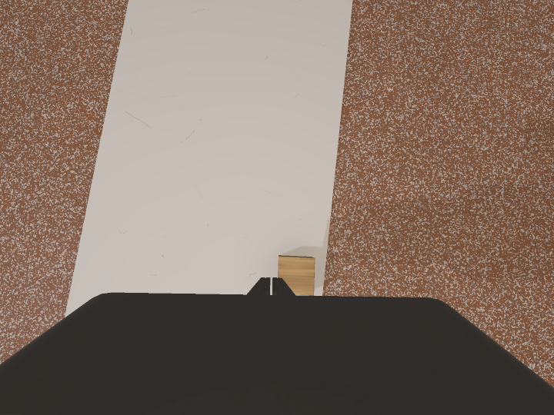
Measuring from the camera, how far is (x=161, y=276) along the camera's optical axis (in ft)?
0.805

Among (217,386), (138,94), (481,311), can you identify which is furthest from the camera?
(138,94)

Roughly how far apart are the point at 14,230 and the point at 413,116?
1.154ft

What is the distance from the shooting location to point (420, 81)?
267 mm

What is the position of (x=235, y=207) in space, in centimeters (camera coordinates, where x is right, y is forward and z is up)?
(-3.4, 25.2, 0.0)

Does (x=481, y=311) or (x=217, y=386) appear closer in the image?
(x=217, y=386)

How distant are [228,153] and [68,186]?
13.9 centimetres

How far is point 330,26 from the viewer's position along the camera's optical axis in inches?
10.67

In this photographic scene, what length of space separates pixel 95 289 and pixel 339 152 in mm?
230

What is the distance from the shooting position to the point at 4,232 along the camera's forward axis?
0.833ft

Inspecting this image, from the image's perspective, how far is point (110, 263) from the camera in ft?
0.810

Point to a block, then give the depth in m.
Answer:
(298, 273), 0.219 m

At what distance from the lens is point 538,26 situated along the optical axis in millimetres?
272

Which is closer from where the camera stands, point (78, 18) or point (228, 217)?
point (228, 217)

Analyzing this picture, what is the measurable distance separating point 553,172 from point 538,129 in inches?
1.53

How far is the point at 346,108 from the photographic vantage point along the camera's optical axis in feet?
0.868

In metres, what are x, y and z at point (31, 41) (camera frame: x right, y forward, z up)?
(-0.222, 0.275, 0.150)

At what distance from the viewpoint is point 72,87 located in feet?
0.884
